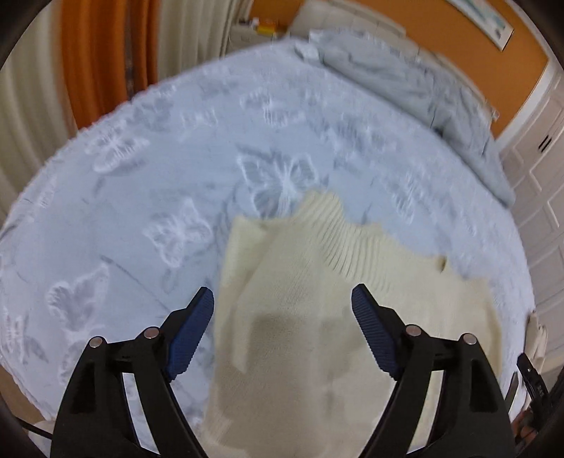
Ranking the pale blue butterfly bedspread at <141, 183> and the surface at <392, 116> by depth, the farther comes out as the surface at <392, 116>.
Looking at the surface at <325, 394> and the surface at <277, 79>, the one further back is the surface at <277, 79>.
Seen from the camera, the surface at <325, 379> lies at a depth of 0.156 m.
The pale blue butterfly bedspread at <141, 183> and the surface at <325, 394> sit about 0.292 m from each other.
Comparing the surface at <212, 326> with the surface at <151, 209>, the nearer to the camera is the surface at <212, 326>.
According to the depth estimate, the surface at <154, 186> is 0.216 m from the camera.
